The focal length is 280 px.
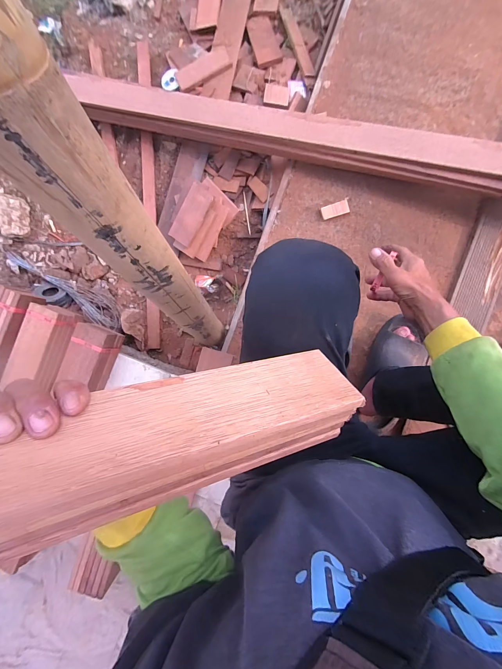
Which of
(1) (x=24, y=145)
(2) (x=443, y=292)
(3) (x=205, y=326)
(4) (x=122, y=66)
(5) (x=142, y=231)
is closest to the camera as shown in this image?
(1) (x=24, y=145)

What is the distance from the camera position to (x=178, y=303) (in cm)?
43.6

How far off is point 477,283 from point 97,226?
742 mm

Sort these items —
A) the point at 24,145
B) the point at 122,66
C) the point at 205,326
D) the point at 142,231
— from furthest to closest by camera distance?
the point at 122,66 → the point at 205,326 → the point at 142,231 → the point at 24,145

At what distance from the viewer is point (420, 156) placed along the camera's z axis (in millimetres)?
579

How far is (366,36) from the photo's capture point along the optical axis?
0.671m

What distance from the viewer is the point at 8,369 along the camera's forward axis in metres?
0.540

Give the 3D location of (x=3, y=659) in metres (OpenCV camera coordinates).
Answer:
(-0.520, 0.682, 0.588)

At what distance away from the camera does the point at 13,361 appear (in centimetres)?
54.3

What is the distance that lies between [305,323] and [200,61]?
0.901 metres

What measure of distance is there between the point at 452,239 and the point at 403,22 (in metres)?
0.532

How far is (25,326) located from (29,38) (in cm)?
53.9

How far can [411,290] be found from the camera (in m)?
0.380

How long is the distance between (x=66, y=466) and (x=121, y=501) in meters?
0.045

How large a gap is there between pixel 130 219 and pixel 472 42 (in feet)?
3.070

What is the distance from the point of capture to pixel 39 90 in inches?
5.96

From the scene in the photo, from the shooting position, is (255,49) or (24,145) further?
(255,49)

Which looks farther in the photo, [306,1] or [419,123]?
[306,1]

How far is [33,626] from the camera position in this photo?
0.584 m

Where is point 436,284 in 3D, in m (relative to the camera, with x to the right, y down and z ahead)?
(0.427, -0.115, 0.643)

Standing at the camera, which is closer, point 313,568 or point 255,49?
point 313,568

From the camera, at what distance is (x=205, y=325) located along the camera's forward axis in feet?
1.875

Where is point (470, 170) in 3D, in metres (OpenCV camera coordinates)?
(0.436, -0.325, 0.557)
